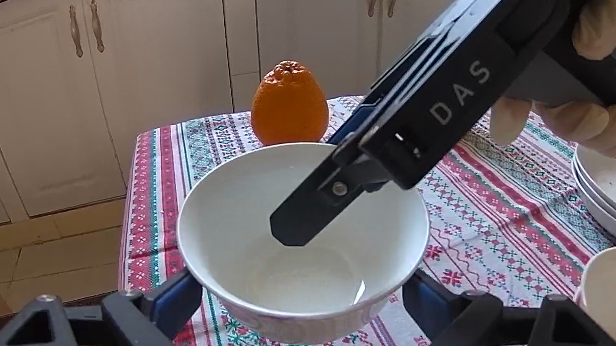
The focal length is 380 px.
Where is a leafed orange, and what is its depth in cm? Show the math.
Pixel: (289, 110)
Edges: (252, 104), (325, 99)
Span in pixels = sqrt((325 - 252)^2 + (104 - 99)^2) = 73 px
True span: about 7.4 cm
Depth = focal length * true span / span in pixels = 380 * 7.4 / 73 = 38.5 cm
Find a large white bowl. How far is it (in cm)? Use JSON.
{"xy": [320, 291], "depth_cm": 16.8}
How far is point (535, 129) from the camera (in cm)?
46.0
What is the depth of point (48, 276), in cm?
95.8
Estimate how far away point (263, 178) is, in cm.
19.4
